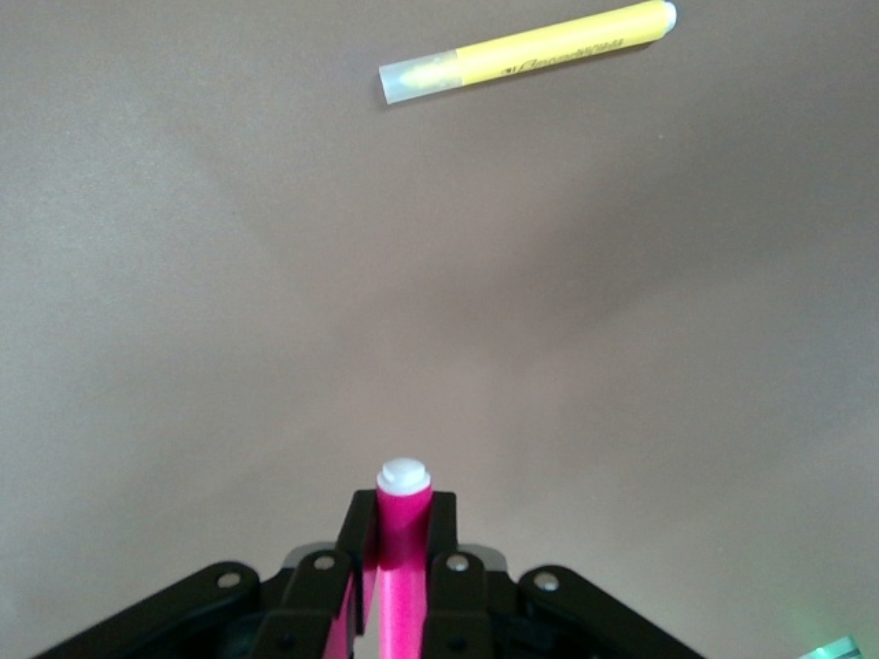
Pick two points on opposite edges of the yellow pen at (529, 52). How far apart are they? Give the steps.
Actual size ≈ 1.6 cm
Edge pixels: (525, 32), (534, 69)
Size in the image = √((534 − 525)² + (69 − 32)²) = 38 px
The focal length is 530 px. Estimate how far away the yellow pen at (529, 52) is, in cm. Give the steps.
Distance from the camera = focal length × actual size ÷ size in the image = 530 × 1.6 ÷ 38 = 22.3 cm
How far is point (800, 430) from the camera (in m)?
0.334
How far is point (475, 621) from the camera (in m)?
0.093
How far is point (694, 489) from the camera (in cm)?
34.5
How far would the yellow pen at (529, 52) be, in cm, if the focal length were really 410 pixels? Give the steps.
Distance from the camera = focal length × actual size ÷ size in the image = 410 × 1.6 ÷ 38 = 17.3 cm
